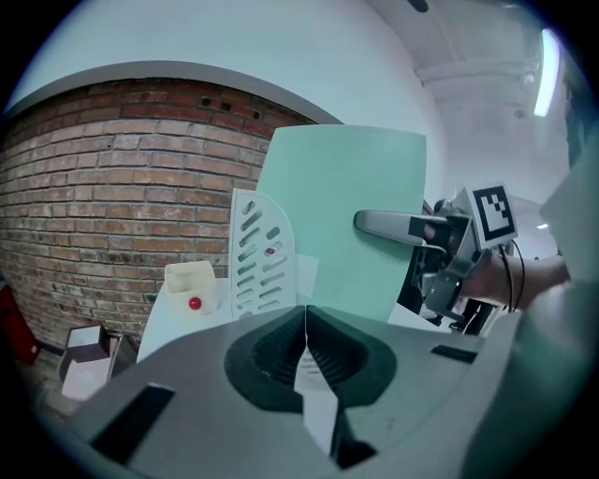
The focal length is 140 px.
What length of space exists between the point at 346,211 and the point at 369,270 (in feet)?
0.247

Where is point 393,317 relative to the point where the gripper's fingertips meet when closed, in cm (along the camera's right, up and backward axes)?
(32.2, -23.4, -30.5)

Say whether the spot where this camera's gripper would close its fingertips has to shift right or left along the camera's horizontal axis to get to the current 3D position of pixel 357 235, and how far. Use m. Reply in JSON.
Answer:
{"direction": "right", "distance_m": 0.058}

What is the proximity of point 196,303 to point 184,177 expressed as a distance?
40.6cm

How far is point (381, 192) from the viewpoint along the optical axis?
0.486ft

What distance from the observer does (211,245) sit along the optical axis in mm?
486

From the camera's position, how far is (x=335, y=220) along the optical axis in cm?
17.0

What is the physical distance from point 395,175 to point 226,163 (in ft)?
1.699

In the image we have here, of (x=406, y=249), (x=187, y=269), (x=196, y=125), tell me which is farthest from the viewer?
(x=196, y=125)

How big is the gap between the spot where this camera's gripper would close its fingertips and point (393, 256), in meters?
0.106

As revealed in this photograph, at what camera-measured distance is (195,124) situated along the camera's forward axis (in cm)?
33.6

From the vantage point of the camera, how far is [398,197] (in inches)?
5.52

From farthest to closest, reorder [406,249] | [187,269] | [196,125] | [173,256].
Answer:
[173,256], [196,125], [187,269], [406,249]

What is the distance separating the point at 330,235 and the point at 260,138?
0.518 m

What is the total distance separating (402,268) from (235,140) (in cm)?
59.9

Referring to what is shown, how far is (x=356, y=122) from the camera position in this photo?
50.6 centimetres

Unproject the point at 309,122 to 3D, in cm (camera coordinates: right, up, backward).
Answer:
(3.5, 52.7, -53.6)

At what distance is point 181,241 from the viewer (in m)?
0.422

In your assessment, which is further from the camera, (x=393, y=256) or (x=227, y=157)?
(x=227, y=157)

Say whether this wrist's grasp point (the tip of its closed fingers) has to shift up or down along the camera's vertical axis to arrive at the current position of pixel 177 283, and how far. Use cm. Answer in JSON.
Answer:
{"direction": "down", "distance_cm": 5.9}

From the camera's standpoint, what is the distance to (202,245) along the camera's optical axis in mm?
467

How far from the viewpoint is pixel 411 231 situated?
0.384 ft

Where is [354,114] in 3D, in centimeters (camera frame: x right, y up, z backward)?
(23.4, 55.0, -48.9)

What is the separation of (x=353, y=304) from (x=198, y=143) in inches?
24.26

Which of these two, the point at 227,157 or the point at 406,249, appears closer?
the point at 406,249

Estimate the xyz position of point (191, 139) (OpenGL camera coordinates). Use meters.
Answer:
(-0.374, 0.333, -0.348)

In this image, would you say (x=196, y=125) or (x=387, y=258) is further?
(x=196, y=125)
